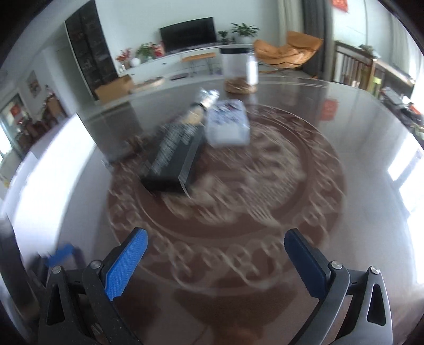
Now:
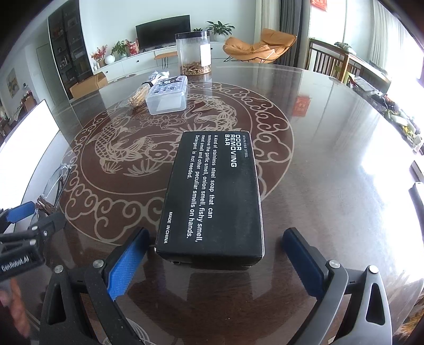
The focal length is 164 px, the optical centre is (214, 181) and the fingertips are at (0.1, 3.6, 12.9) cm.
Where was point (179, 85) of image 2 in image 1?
[240, 116]
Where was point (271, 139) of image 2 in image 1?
[332, 186]
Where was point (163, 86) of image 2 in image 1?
[221, 114]
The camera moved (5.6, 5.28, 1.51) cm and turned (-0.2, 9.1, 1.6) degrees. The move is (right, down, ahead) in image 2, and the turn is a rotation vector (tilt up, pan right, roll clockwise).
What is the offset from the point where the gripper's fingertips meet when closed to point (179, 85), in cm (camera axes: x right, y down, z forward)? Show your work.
Match in image 1: (240, 116)
Lens distortion: too large to triangulate
Depth ≈ 22.8 cm
Right of the camera ≈ -5.6 cm
Down from the camera ≈ -15.5 cm
Offset = (right, down, depth) − fingertips = (-5.6, -15.5, 22.8) − (0.1, 3.6, 12.9) = (-5.7, -19.1, 9.9) cm
Between the fingers? no
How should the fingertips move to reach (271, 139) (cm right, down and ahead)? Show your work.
Match in image 1: (332, 186)
Lens distortion: noticeable, but triangulation still works here
With the camera's turn undone = (332, 186) rotated by (0.2, -9.1, -1.6) degrees = (296, 182)
Shift in y = 182 − 139 = 43 px
Pixels from centre = 182 − 181 = 1 px
Depth = (focal length × move down − pixels from centre × move ahead) ÷ shift = (164 × 5.28 − 1 × 1.51) ÷ 43 = (865.92 − 1.51) ÷ 43 = 864.41 ÷ 43 = 20.1 cm
Right of the camera ≈ 7.5 cm
Down from the camera ≈ -5.6 cm
Offset = (right, down, depth) − fingertips = (7.5, -5.6, 20.1) − (0.1, 3.6, 12.9) = (7.4, -9.2, 7.2) cm
Between the fingers? no
